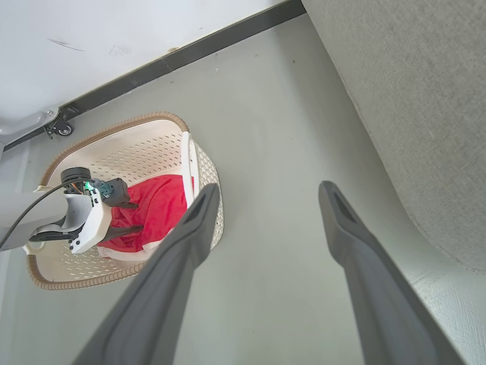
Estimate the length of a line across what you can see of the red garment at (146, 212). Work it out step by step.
Actual span ≈ 17.4 cm
Edges: (116, 250), (177, 175)
Apparent span = √((177 − 116)² + (250 − 175)²) = 97 px
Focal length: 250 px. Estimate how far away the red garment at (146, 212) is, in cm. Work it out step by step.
Depth = focal length × actual span ÷ apparent span = 250 × 17.4 ÷ 97 = 44.8 cm
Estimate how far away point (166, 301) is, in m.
0.061
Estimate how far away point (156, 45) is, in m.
0.569
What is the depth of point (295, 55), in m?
0.543
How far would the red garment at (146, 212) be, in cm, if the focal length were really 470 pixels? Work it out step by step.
Depth = focal length × actual span ÷ apparent span = 470 × 17.4 ÷ 97 = 84.3 cm
